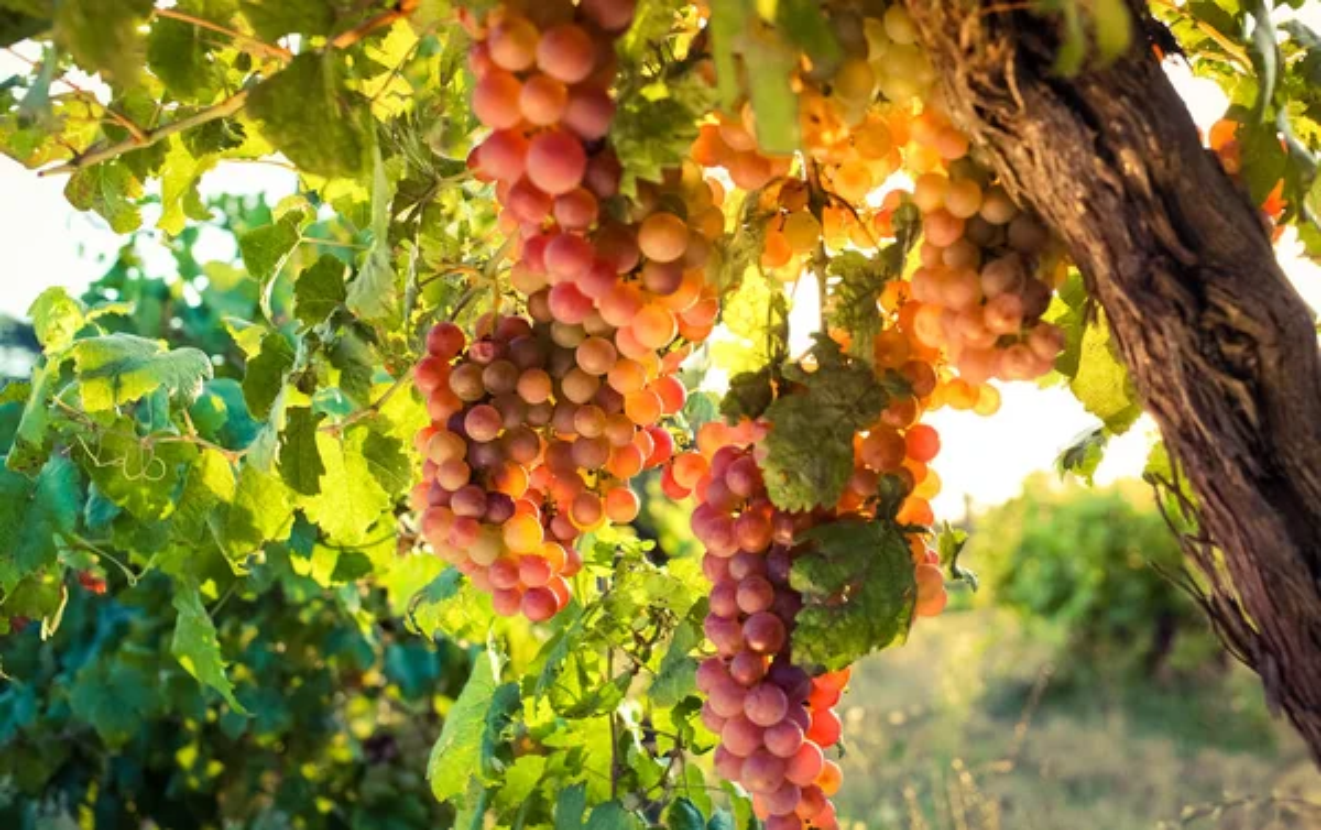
(1) The length of the green leaf located at 377,265 is what in centimetres? Roughly is fine. Reply in plain English.
Solution: 9cm.
(2) The grape bunch located at 533,450: how wide in centimetres? Roughly is fine. Reply in plain English.
Solution: Probably around 12cm.
(3) Estimate the camera's range to the green leaf located at 377,265. (Unit: centimetres) Roughly is fine. Reply in plain English.
Solution: Maybe 109cm.
